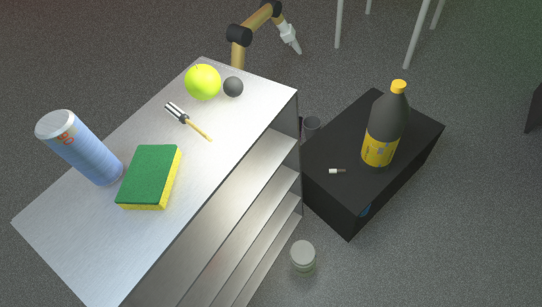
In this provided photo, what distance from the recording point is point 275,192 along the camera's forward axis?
767mm

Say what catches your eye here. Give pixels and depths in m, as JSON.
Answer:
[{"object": "jar", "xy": [302, 258], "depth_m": 0.816}, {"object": "can", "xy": [78, 147], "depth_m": 0.397}, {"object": "sponge", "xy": [149, 178], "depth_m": 0.440}, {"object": "cup", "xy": [311, 124], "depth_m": 1.218}]

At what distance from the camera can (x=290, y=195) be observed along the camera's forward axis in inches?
36.27

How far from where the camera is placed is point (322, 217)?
100.7 centimetres

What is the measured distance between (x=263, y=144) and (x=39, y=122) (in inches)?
16.41

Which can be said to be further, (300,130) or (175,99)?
(300,130)

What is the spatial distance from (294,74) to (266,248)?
3.172ft

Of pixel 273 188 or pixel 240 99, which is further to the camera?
pixel 273 188

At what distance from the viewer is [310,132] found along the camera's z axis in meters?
1.165

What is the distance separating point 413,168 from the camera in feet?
3.574

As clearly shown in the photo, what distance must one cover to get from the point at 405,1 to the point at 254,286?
6.042 feet

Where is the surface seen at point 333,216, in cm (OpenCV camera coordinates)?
(20.2, 20.2, 92.1)

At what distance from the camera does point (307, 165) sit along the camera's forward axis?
0.902m

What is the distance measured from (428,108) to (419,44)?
1.537 ft

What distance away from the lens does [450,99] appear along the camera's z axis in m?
1.282

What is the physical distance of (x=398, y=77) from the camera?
4.596 feet

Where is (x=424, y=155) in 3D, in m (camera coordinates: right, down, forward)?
(0.568, 0.007, 1.062)

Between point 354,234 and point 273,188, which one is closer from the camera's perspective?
point 273,188
